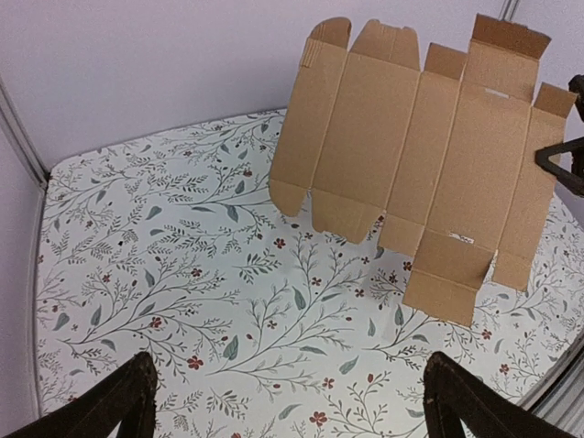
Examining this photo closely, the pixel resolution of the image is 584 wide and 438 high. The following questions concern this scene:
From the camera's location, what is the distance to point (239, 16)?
0.466 meters

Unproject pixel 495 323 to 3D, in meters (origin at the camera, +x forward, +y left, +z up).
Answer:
(0.401, -0.318, -0.164)

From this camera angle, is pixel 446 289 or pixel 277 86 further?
pixel 277 86

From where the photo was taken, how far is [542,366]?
1.160ft

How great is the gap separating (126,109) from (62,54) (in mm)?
171

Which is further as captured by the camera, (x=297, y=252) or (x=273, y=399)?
(x=297, y=252)

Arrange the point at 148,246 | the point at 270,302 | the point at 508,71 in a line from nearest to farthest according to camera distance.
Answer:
the point at 508,71 → the point at 270,302 → the point at 148,246

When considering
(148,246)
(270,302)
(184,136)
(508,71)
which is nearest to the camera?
(508,71)

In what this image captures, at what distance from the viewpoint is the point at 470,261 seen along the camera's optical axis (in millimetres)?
312

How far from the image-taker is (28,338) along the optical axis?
1.058 ft

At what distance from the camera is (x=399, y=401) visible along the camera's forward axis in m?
0.332

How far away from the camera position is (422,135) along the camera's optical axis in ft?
1.030

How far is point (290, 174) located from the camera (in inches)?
13.64

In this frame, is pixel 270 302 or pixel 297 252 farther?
pixel 297 252

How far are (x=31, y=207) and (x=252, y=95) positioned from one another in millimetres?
506

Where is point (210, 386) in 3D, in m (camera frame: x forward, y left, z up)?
(0.330, 0.097, -0.201)

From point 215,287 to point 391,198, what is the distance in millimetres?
253

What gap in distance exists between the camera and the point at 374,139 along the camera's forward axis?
326 mm

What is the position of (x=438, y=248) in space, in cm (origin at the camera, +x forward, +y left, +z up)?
(32.5, -16.5, -3.4)

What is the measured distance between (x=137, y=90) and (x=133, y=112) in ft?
0.161

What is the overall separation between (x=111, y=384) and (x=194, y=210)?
426 mm

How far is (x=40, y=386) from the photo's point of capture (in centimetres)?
28.5

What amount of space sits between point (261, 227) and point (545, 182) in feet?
1.280
